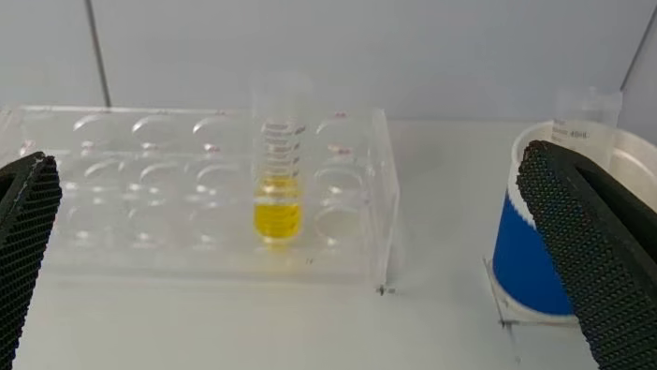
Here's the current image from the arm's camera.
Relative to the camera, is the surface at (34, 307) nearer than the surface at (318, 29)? yes
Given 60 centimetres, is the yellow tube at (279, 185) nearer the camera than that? yes
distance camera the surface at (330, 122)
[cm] That's 37.9 centimetres.
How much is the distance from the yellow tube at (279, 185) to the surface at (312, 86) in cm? I get 17.6 centimetres.
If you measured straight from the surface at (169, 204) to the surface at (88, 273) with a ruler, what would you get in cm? Just about 6.5 centimetres.
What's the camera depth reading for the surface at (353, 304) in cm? 35.3 centimetres, roughly.
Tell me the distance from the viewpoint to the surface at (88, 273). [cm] The camera is 35.3 centimetres from the surface at (88, 273).
